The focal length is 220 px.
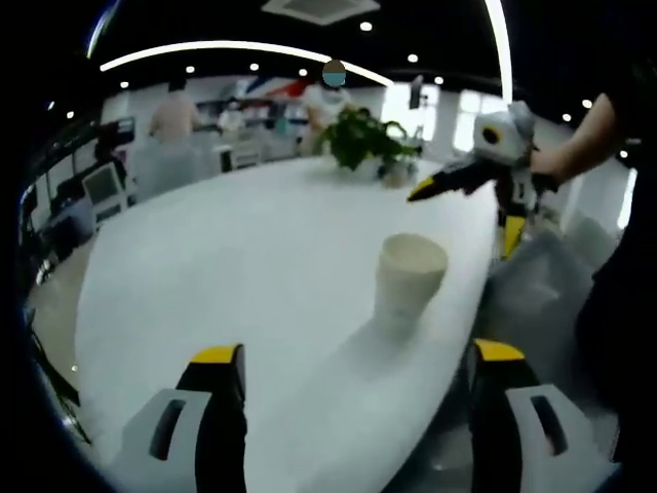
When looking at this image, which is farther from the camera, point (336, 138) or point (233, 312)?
point (336, 138)

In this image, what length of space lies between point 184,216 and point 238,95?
16.327 feet

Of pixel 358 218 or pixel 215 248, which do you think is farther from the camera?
pixel 358 218

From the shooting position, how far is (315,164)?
115.3cm

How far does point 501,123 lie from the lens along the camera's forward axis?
0.170 meters

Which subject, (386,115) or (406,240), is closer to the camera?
(406,240)

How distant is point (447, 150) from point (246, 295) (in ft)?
18.212

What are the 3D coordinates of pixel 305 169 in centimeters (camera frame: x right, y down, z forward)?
(-22.1, -40.7, 102.3)

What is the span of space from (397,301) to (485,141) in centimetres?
22.0

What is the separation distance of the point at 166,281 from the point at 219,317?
0.518ft

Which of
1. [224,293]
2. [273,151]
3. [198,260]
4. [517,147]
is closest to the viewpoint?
[517,147]

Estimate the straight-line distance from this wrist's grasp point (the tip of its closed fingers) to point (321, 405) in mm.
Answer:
117

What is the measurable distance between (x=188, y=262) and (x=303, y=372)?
0.317 m

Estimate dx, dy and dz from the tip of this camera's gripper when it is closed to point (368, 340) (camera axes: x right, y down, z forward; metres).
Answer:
(0.025, 0.058, 0.127)

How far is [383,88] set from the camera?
182.61 inches

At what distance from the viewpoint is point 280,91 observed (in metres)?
4.165

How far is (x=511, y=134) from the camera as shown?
6.63 inches

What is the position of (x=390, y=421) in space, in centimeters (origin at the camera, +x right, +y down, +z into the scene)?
(4.0, 16.6, 16.4)

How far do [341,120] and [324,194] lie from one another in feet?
1.114

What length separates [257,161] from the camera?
2.583m

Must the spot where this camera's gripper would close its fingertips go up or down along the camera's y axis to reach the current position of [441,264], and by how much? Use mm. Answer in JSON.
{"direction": "up", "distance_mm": 38}

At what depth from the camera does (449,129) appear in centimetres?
429.9

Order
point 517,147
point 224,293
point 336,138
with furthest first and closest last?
point 336,138
point 224,293
point 517,147

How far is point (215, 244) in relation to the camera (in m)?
0.401

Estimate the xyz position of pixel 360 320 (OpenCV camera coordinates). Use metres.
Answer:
(0.015, 0.091, 0.277)

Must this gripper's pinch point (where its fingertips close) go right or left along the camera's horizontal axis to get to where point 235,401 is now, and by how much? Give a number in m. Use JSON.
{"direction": "left", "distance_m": 0.042}

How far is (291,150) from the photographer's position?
287.0 centimetres
